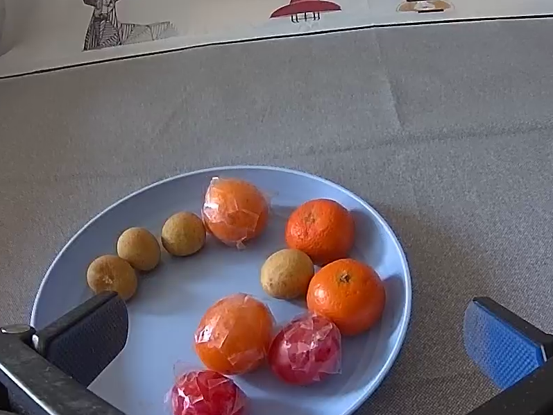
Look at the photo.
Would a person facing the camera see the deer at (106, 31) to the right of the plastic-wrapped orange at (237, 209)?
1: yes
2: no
1
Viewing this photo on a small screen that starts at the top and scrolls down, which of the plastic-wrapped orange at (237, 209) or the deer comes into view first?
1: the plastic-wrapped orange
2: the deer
2
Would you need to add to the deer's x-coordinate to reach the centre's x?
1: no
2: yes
2
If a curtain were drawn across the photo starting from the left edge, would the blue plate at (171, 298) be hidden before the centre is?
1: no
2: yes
2
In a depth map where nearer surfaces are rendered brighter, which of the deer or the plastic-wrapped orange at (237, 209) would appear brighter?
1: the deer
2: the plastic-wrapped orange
2
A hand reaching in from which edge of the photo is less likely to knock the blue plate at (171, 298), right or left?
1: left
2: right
2
